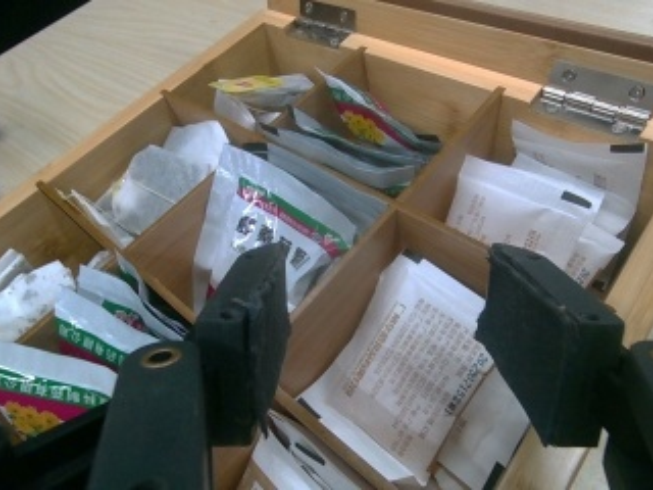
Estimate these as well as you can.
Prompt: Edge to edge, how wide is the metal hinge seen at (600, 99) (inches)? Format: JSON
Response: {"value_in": 0.8}

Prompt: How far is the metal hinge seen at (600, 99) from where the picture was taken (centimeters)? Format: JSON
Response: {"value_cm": 16.1}

